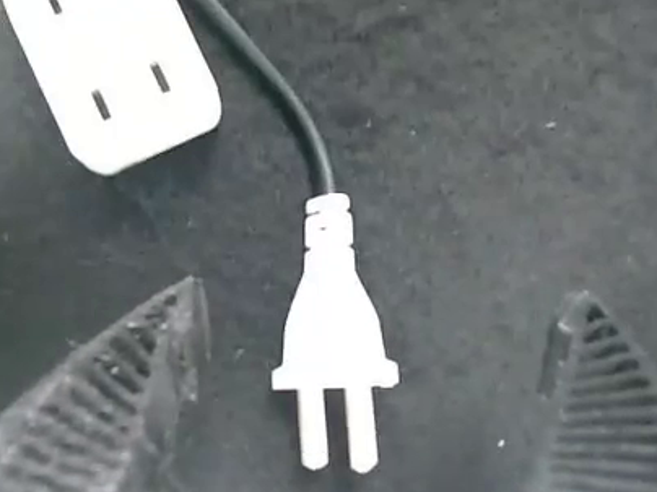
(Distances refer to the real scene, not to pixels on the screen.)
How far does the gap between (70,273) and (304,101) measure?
2.41 inches

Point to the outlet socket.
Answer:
(101,49)

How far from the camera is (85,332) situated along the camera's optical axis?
0.497 ft

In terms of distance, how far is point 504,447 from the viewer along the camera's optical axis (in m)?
0.159

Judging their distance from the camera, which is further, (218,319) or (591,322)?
(218,319)

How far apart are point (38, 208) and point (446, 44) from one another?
93 mm

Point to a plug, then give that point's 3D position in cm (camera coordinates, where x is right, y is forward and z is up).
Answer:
[334,349], at (0.1, 14.5, -2.0)

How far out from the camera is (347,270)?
150 mm

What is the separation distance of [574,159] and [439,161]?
1.12 inches

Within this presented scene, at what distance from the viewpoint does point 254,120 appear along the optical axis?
0.506ft

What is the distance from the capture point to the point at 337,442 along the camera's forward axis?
6.14 inches

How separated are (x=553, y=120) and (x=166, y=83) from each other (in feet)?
0.267

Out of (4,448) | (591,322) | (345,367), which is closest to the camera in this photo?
(4,448)

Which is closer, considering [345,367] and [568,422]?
[568,422]

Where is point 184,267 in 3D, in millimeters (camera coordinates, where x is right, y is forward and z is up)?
(-30, 153, -4)

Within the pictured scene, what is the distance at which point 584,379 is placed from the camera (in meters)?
0.104

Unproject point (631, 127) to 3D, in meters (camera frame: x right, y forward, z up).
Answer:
(0.064, 0.161, 0.025)

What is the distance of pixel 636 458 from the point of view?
93 mm

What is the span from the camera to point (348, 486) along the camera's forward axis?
0.156 metres
